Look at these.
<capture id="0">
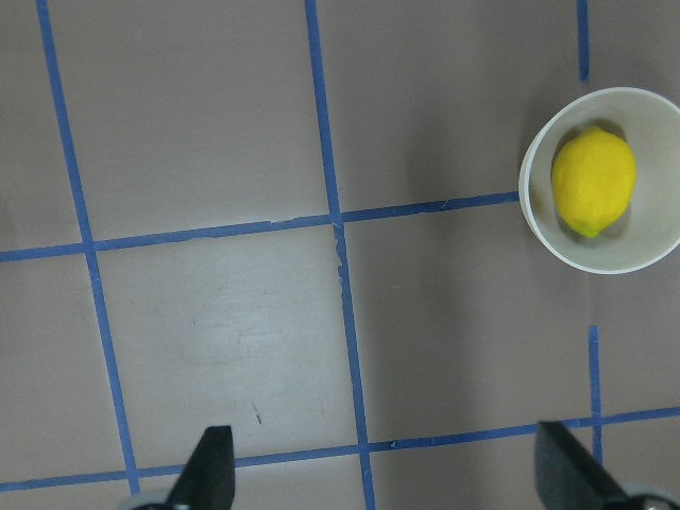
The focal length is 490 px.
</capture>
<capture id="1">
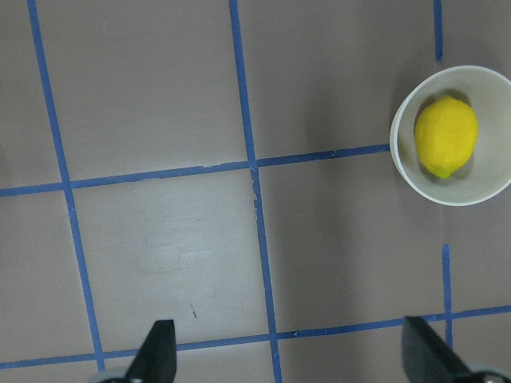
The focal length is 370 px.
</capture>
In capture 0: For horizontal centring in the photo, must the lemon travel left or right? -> left
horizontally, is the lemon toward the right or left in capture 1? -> right
